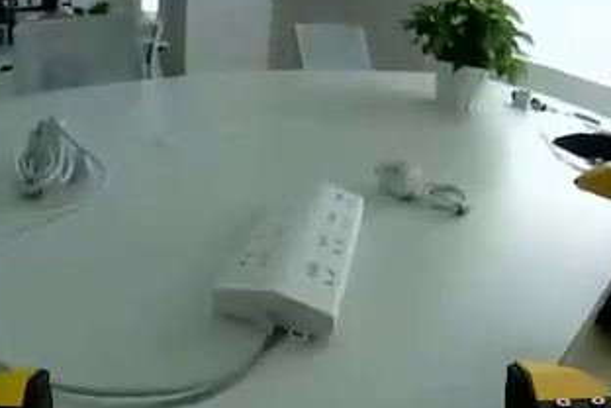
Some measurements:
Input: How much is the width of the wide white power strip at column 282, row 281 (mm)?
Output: Just about 90 mm.
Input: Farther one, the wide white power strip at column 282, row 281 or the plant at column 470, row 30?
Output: The plant sits farther back.
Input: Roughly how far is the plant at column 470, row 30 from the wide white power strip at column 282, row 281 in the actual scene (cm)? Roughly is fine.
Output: They're about 94 cm apart.
